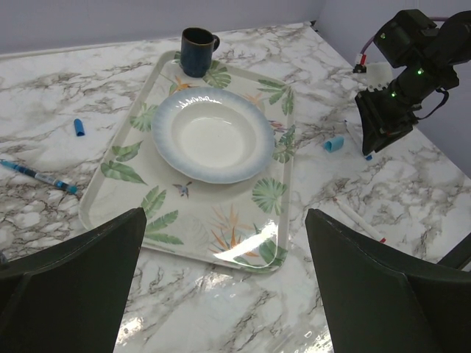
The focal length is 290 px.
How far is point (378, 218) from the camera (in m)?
0.53
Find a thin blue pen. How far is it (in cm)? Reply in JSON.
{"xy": [22, 169], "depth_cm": 41.8}
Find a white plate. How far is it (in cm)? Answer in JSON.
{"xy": [210, 132], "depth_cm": 52.0}
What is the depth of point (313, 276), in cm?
43.7
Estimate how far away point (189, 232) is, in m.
0.43
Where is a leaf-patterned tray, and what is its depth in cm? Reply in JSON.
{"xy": [232, 226], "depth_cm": 44.7}
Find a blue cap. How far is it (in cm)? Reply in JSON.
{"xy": [334, 143], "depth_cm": 58.0}
